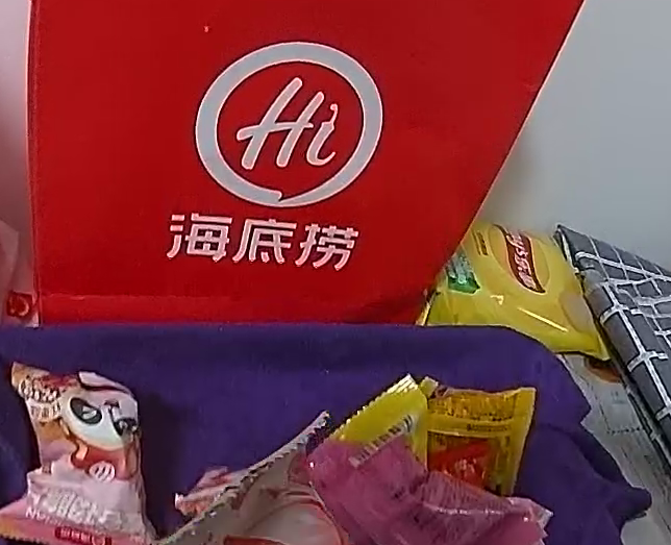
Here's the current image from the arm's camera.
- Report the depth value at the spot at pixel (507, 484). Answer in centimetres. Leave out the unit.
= 33.2
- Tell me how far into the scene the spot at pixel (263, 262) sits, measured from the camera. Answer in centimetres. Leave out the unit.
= 32.7
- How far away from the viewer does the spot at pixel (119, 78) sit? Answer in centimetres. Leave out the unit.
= 24.0
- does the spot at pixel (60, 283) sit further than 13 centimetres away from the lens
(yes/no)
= yes
